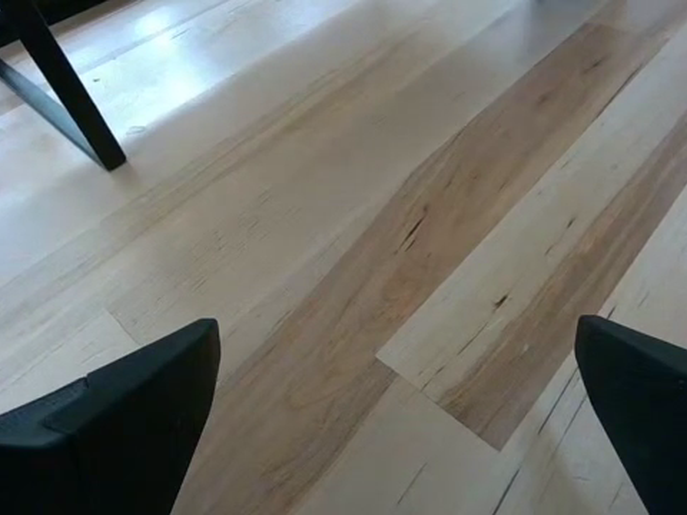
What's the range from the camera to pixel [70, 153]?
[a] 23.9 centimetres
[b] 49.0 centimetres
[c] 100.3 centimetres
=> a
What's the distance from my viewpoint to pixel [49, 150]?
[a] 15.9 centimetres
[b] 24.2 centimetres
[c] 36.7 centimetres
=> b
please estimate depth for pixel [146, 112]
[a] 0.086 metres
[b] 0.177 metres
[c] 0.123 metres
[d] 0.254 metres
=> d
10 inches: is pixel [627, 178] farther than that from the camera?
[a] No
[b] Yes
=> a
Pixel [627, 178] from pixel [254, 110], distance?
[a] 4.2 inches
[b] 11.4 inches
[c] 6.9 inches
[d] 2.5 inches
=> c
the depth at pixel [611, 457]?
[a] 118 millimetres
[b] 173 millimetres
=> a
